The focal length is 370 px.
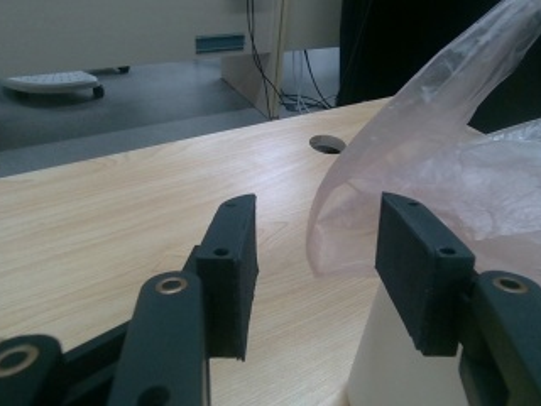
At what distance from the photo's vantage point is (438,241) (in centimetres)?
7.6

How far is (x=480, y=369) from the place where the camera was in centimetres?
6.6

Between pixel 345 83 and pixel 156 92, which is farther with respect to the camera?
pixel 156 92

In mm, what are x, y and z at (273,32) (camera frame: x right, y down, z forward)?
(12, -730, 1566)

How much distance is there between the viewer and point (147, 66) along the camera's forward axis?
223.7cm

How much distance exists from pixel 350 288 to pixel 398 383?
12.6 centimetres

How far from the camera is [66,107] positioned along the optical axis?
1.753 metres

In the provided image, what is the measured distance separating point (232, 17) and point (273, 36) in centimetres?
20.1

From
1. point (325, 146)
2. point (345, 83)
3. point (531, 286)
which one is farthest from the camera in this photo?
point (345, 83)

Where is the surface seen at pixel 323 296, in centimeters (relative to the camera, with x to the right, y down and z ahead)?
(4.3, 7.5, 29.2)

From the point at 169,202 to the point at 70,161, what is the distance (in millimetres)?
1264

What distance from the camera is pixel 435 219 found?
0.279 ft

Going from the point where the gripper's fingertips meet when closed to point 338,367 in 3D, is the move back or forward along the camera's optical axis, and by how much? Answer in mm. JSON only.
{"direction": "forward", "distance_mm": 135}

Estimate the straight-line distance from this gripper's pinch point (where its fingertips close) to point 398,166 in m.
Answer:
0.044

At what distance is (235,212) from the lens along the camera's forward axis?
0.306ft

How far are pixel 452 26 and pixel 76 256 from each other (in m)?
1.198

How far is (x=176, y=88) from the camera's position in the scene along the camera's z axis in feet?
6.615

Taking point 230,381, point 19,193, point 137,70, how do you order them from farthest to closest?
1. point 137,70
2. point 19,193
3. point 230,381

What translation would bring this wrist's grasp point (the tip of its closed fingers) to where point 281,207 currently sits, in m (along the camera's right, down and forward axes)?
(-0.002, -0.002, 0.263)

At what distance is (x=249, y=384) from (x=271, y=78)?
1618 mm

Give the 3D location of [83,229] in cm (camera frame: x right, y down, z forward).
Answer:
(-16.6, 2.3, 32.8)

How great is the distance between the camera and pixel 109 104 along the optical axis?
1820mm

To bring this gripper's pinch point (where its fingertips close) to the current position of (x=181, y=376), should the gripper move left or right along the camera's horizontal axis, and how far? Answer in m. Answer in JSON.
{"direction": "left", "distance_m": 0.025}

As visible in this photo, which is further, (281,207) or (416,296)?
(281,207)

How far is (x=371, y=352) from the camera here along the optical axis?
7.55 inches

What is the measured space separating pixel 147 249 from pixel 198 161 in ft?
0.471
